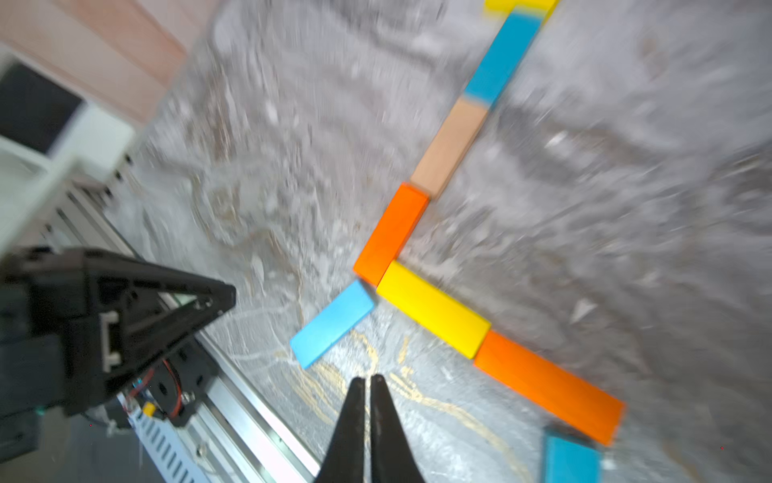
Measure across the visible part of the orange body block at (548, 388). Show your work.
Physical span: about 2.8 cm
Opposite edges: (539, 405), (560, 368)
Span in the image = sqrt((560 - 539)^2 + (405 - 368)^2) = 43 px
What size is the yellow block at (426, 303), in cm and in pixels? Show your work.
Physical span: about 9.0 cm
Opposite edges: (385, 274), (481, 342)
Span in the image = sqrt((481 - 385)^2 + (342 - 274)^2) = 118 px
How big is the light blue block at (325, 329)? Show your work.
Physical span: about 8.6 cm
Opposite edges: (296, 356), (367, 291)
Span in the image = sqrt((367 - 296)^2 + (356 - 291)^2) = 96 px
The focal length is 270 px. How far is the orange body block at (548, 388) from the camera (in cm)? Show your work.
Distance = focal length * physical span / span in the image = 270 * 2.8 / 43 = 17.6 cm
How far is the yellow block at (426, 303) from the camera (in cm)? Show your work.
Distance = focal length * physical span / span in the image = 270 * 9.0 / 118 = 20.6 cm
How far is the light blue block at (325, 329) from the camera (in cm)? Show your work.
Distance = focal length * physical span / span in the image = 270 * 8.6 / 96 = 24.2 cm
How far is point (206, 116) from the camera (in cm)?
36.2
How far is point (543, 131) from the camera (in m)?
0.23
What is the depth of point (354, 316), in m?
0.24
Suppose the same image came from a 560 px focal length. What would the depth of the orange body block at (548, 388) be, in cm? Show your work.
Distance = focal length * physical span / span in the image = 560 * 2.8 / 43 = 36.5 cm
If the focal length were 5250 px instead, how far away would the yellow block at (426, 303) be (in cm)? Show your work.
Distance = focal length * physical span / span in the image = 5250 * 9.0 / 118 = 400.4 cm
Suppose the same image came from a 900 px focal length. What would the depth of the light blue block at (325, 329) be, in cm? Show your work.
Distance = focal length * physical span / span in the image = 900 * 8.6 / 96 = 80.6 cm
